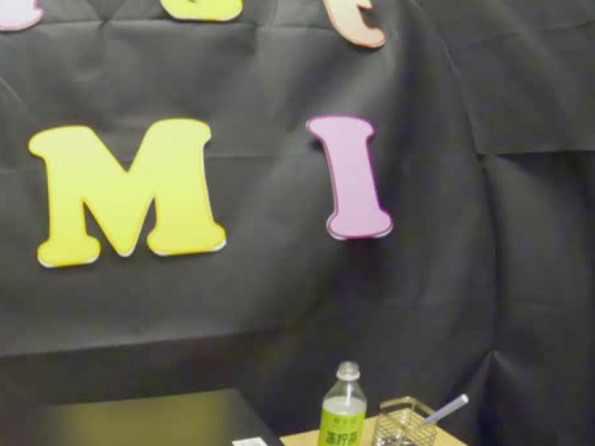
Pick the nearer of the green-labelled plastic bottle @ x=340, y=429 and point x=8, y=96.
It looks like the green-labelled plastic bottle @ x=340, y=429 is nearer.
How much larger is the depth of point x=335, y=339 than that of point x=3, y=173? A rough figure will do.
Roughly 23 centimetres farther from the camera.
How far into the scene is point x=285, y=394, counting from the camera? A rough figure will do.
Close to 79 centimetres.
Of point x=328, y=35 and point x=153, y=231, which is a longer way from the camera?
Point x=328, y=35 is the farther one.
